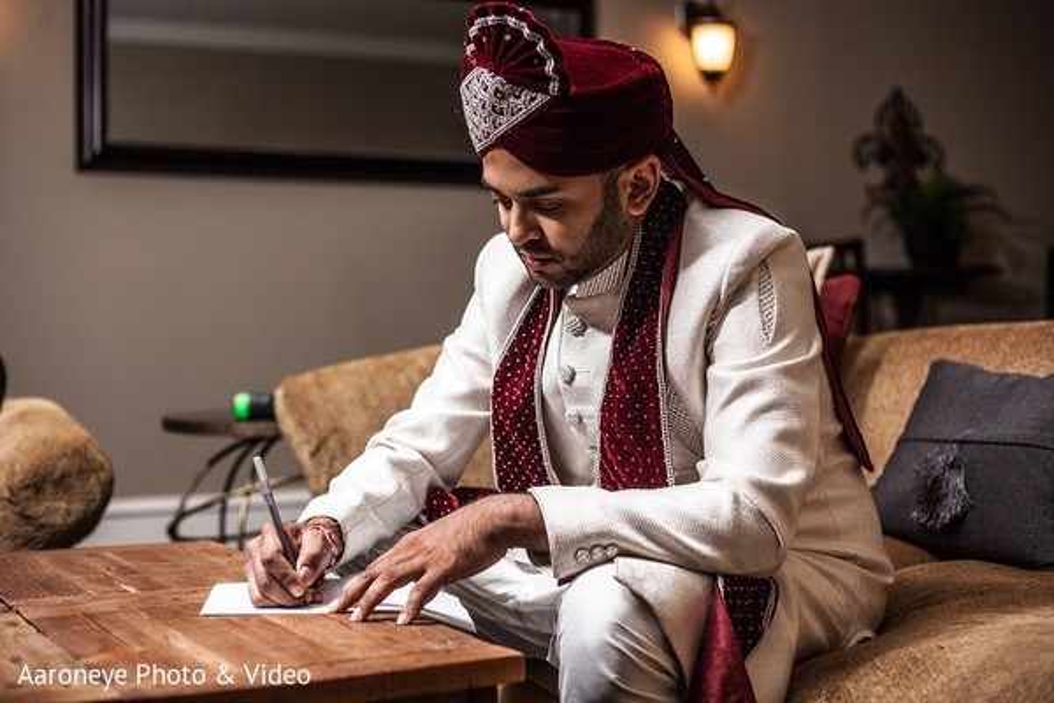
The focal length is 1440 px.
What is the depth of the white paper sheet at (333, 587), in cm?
162.0
